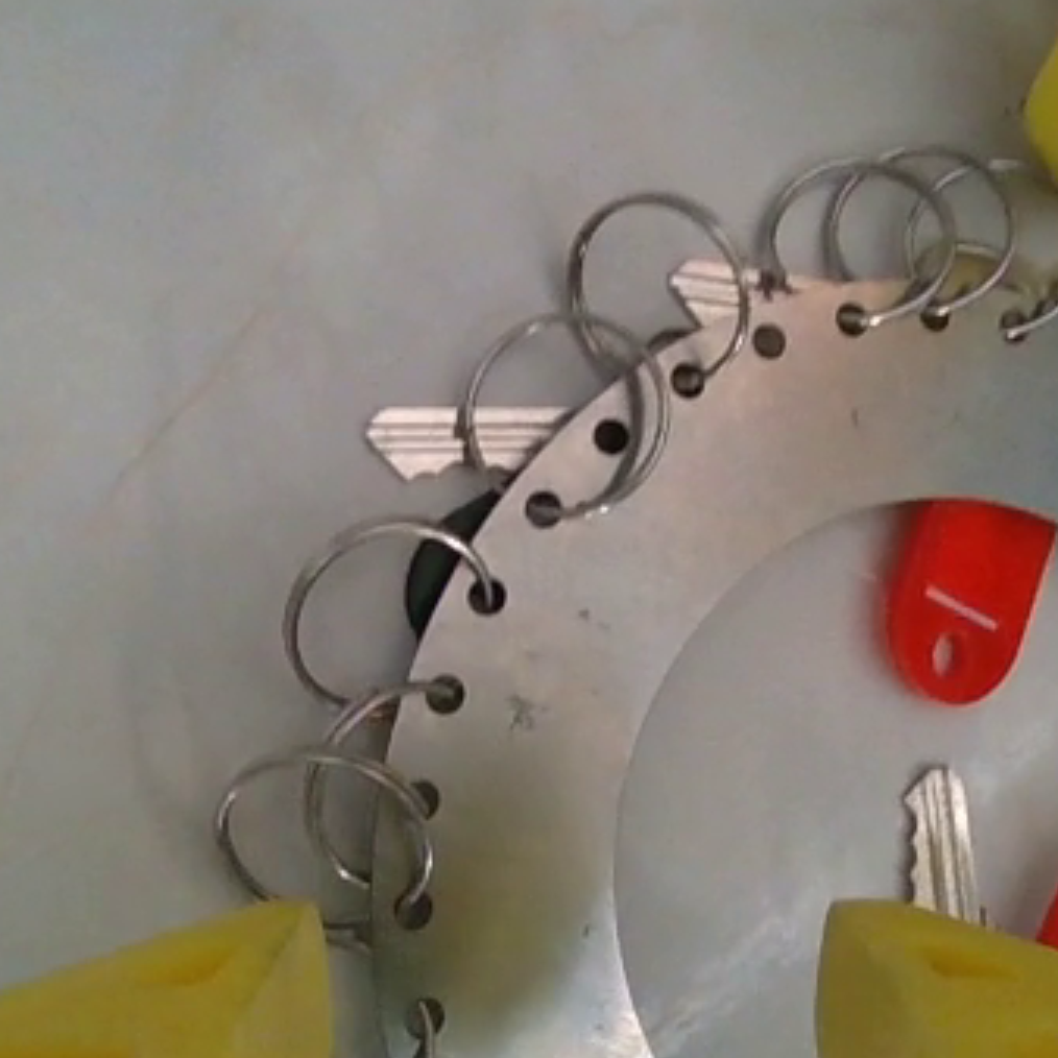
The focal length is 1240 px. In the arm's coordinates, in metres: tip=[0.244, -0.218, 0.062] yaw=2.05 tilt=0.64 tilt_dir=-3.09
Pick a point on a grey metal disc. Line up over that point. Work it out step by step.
Grey metal disc: at (568, 696)
Going straight down, the gripper lands at: (455, 871)
Offset right in the picture ~ 0.013 m
Offset up in the picture ~ 0.019 m
Picture right, in the arm's axes = (cos(yaw), sin(yaw)) = (cos(2.05), sin(2.05)) = (-0.461, 0.887)
Picture up, in the arm's axes = (-sin(yaw), cos(yaw)) = (-0.887, -0.461)
Move = offset right * picture right + offset up * picture up = 0.013 * (-0.461, 0.887) + 0.019 * (-0.887, -0.461) = (-0.023, 0.003) m
Goal = tip + move = (0.244, -0.218) + (-0.023, 0.003) = (0.221, -0.215) m
Distance to move = sqrt((-0.023)**2 + 0.003**2) = 0.023 m
Lined up before moving (within 0.02 m)? 0.023 >= 0.02, so no
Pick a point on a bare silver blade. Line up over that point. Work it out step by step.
Bare silver blade: at (937, 840)
Going straight down, the gripper lands at: (455, 871)
Offset right in the picture ~ 0.063 m
Offset up in the picture ~ 0.000 m
Picture right, in the arm's axes = (cos(yaw), sin(yaw)) = (cos(2.05), sin(2.05)) = (-0.461, 0.887)
Picture up, in the arm's axes = (-sin(yaw), cos(yaw)) = (-0.887, -0.461)
Move = offset right * picture right + offset up * picture up = 0.063 * (-0.461, 0.887) + 0.000 * (-0.887, -0.461) = (-0.029, 0.056) m
Goal = tip + move = (0.244, -0.218) + (-0.029, 0.056) = (0.215, -0.162) m
Distance to move = sqrt((-0.029)**2 + 0.056**2) = 0.063 m
Lined up before moving (within 0.02 m)? 0.063 >= 0.02, so no
